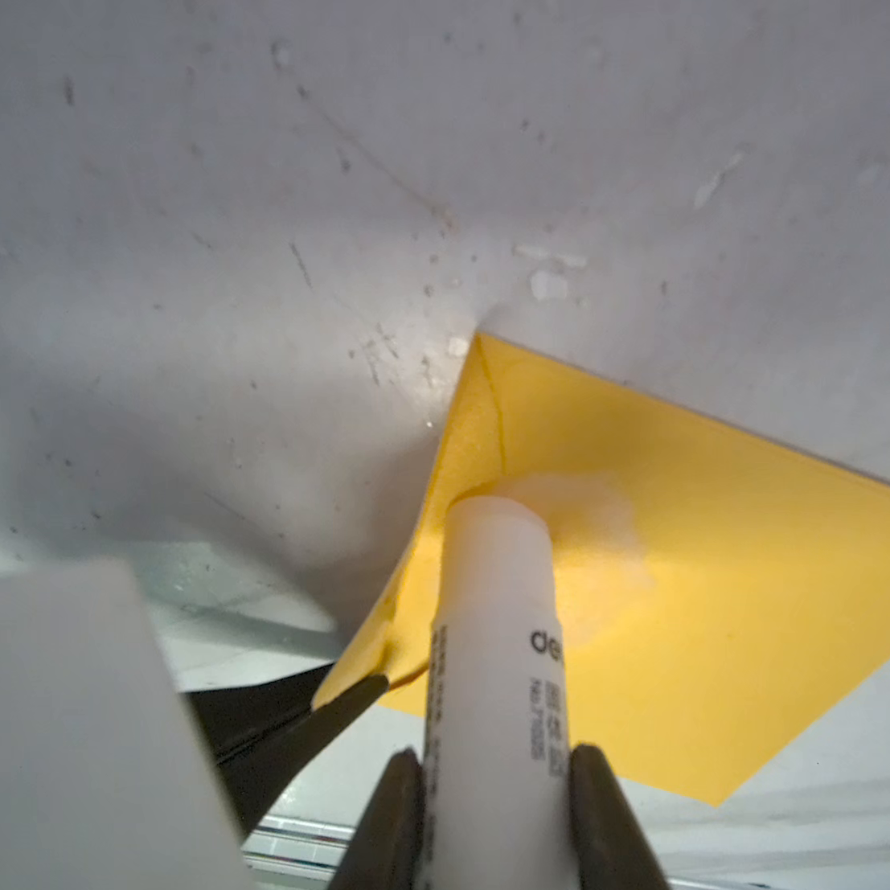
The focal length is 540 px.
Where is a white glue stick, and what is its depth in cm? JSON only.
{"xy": [497, 879], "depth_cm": 7.1}
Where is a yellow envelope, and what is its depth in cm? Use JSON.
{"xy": [749, 571], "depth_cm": 11.6}
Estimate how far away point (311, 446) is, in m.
0.112
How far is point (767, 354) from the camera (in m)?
0.090
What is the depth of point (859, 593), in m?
0.116
